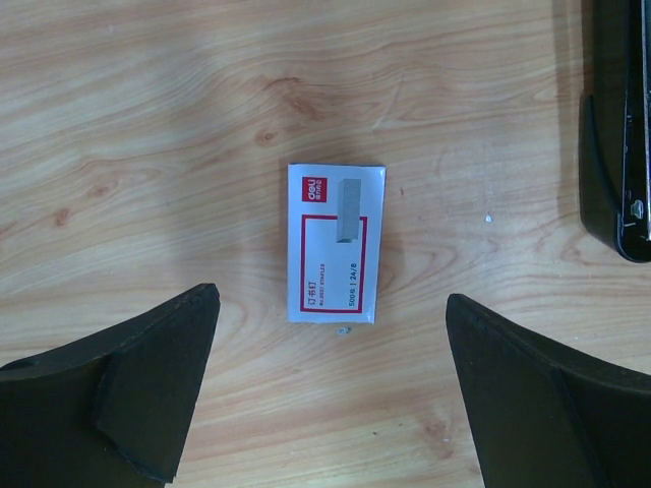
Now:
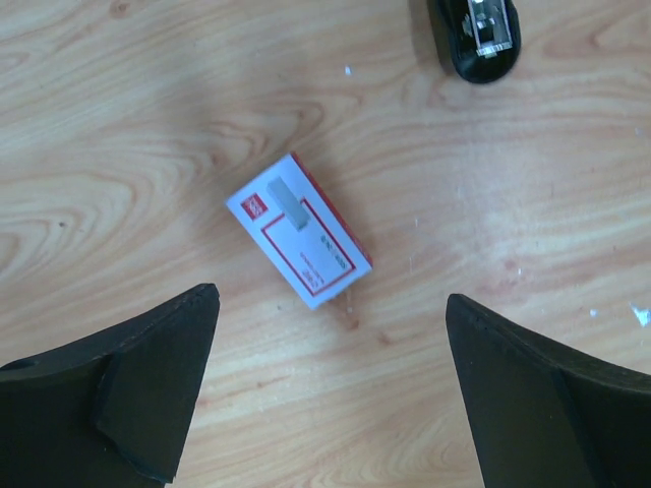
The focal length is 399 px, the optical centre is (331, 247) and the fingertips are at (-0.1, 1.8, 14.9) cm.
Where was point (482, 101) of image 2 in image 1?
[614, 258]
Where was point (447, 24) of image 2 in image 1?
[611, 199]
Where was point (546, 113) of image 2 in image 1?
out of view
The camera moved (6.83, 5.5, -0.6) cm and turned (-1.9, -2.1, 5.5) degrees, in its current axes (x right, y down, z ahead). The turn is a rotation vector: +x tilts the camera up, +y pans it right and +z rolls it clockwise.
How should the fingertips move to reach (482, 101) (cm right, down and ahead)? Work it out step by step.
In image 1: (614, 258)
Lens distortion: small
With the camera's turn undone = (614, 258) rotated by (1.9, 2.1, -5.5) degrees = (636, 216)
Parallax in x = 636 - 482 = 154 px
Pixels from centre = 636 - 331 = 305 px
Depth = (focal length × move right - pixels from centre × move ahead) / parallax = (399 × 6.83 - 305 × (-0.6)) / 154 = (2725.17 - (-183)) / 154 = 2908.17 / 154 = 18.9 cm
Right of the camera = (x - centre x) × depth / focal length = (482 - 331) × 18.9 / 399 = 7.2 cm
Down from the camera = (y - centre y) × depth / focal length = (101 - 247) × 18.9 / 399 = -6.9 cm
Offset = (right, down, depth) - fingertips = (7.2, -6.9, 18.9) - (-0.1, 1.8, 14.9) = (7.3, -8.7, 4.0) cm
Between the fingers? no
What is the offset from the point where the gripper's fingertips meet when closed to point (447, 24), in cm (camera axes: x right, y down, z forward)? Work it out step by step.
In image 1: (611, 199)
Lens distortion: small
With the camera's turn undone = (611, 199) rotated by (1.9, 2.1, -5.5) degrees = (628, 156)
Parallax in x = 628 - 447 = 181 px
Pixels from centre = 628 - 331 = 297 px
Depth = (focal length × move right - pixels from centre × move ahead) / parallax = (399 × 6.83 - 297 × (-0.6)) / 181 = (2725.17 - (-178.2)) / 181 = 2903.37 / 181 = 16.0 cm
Right of the camera = (x - centre x) × depth / focal length = (447 - 331) × 16.0 / 399 = 4.7 cm
Down from the camera = (y - centre y) × depth / focal length = (24 - 247) × 16.0 / 399 = -8.9 cm
Offset = (right, down, depth) - fingertips = (4.7, -8.9, 16.0) - (-0.1, 1.8, 14.9) = (4.8, -10.7, 1.1) cm
Between the fingers? no
